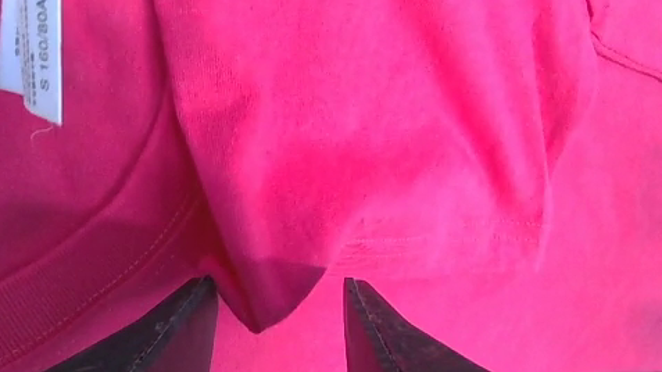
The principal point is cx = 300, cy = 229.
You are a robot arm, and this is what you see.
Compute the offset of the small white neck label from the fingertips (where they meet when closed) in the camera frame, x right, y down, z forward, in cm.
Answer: [-4.2, -5.1, -5.4]
